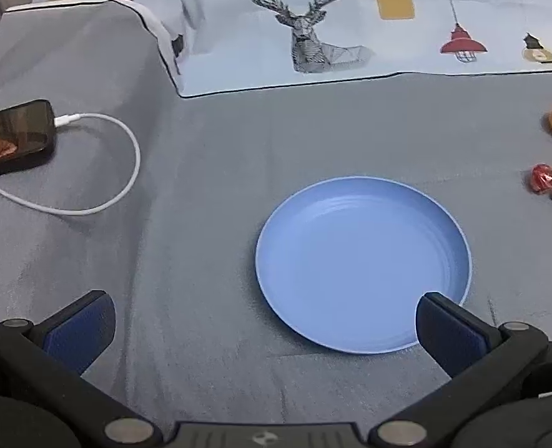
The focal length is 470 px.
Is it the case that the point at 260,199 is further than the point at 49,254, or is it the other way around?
the point at 260,199

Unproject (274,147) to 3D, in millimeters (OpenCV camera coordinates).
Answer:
(-2, -92, 558)

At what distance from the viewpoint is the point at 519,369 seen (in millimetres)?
77

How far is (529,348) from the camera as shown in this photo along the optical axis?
0.280 feet

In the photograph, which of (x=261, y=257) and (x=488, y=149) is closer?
(x=261, y=257)

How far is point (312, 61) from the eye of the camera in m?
0.662

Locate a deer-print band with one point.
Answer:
[314, 17]

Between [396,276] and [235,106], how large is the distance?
1.090 ft

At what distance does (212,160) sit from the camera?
55.4 cm

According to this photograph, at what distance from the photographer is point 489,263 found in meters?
0.421

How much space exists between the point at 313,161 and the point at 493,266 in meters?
0.236

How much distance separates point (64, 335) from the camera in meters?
0.105

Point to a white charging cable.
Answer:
(138, 156)

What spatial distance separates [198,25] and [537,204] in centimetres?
53.9

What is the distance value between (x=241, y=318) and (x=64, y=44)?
0.345 m

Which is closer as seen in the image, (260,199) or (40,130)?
(40,130)

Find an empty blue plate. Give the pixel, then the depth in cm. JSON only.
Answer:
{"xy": [364, 261], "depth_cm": 43.7}

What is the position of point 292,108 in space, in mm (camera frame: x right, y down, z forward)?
(22, -153, 604)

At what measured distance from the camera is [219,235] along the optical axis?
476 millimetres

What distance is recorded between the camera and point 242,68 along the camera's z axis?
2.190ft
